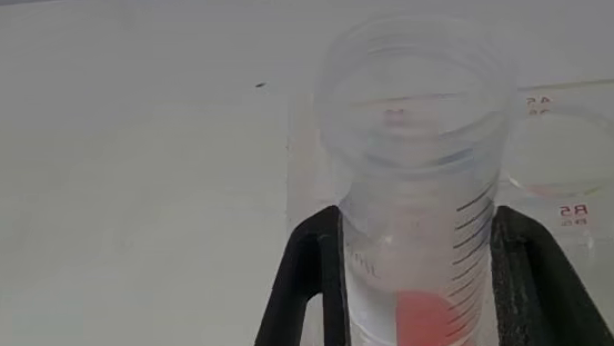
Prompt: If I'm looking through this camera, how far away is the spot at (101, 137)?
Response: 30.4 cm.

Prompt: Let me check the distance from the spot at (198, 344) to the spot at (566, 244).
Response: 12.7 cm.

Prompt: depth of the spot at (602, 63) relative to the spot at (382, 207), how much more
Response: 18.3 cm.

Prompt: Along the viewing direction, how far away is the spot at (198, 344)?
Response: 22.9 cm.

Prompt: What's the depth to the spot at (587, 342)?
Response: 9.1 cm.

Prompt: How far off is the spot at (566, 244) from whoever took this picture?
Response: 23.5 cm.

